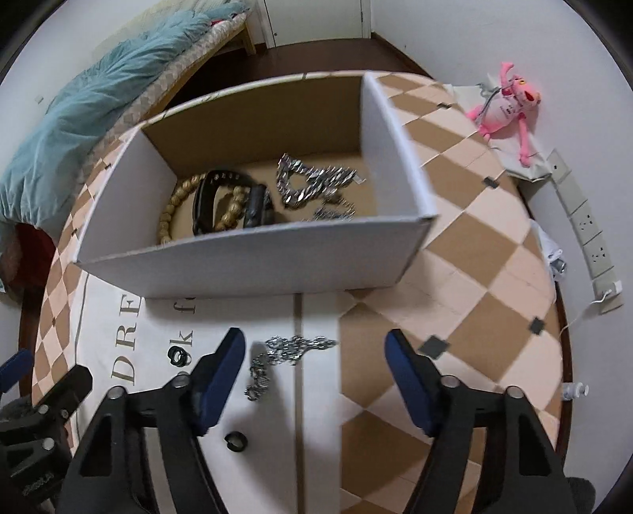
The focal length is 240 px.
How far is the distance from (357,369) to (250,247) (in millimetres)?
85

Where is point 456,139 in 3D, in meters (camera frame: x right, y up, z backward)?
(0.135, 0.123, -0.179)

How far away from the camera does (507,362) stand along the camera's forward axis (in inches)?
4.20

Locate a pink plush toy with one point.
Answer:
[506, 107]

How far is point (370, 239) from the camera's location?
8.3 centimetres

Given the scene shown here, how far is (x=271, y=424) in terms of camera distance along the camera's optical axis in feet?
0.373

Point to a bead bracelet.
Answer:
(174, 206)

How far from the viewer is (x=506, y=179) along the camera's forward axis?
15.6 centimetres

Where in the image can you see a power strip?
[586, 233]

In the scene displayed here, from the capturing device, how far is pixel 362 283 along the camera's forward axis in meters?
0.128

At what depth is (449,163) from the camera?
0.168 m

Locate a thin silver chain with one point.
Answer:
(285,356)

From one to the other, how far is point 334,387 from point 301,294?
56 mm

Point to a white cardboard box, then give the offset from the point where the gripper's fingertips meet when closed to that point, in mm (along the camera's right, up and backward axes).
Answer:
(253,265), offset (-26, 38, 29)

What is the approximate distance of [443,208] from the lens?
0.152 meters

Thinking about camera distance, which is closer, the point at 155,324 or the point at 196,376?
the point at 196,376

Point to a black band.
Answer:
(206, 198)

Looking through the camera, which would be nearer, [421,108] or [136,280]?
[136,280]

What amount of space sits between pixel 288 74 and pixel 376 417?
1.637 metres

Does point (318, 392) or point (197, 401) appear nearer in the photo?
point (197, 401)

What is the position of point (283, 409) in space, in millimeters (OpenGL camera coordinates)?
(-17, -77, -117)

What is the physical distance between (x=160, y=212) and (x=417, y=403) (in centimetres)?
21.5

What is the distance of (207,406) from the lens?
0.219 ft
